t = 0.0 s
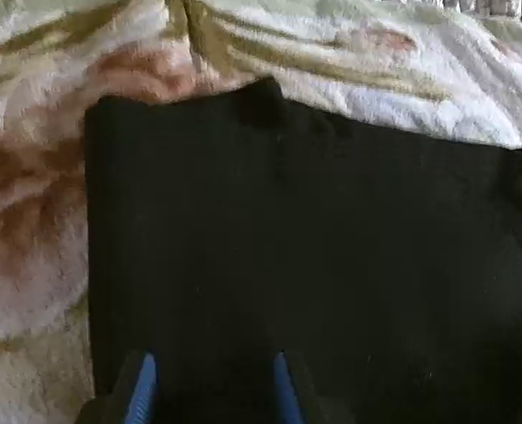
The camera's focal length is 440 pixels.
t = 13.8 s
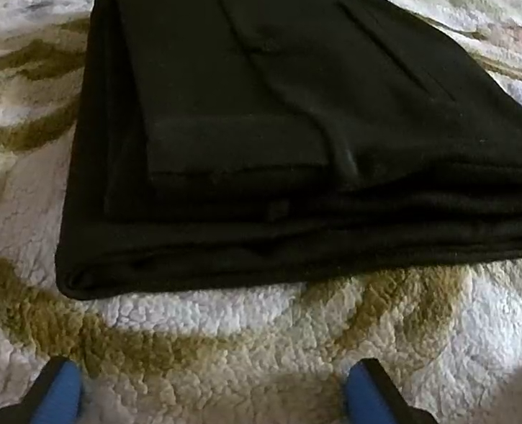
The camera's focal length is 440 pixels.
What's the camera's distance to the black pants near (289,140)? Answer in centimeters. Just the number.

12.0

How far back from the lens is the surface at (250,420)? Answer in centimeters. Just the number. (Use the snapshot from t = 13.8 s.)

10.3

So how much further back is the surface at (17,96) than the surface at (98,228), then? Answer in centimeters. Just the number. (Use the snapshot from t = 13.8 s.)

6.3

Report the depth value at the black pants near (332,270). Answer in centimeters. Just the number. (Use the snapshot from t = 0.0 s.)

16.9

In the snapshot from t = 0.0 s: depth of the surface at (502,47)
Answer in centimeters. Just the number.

45.7

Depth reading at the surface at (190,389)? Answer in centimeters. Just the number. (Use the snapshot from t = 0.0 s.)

12.1

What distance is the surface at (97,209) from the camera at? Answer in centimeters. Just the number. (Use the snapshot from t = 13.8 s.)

12.7

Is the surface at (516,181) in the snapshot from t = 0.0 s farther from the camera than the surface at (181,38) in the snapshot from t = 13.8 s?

yes

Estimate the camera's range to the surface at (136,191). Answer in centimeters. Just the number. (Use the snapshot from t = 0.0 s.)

16.1

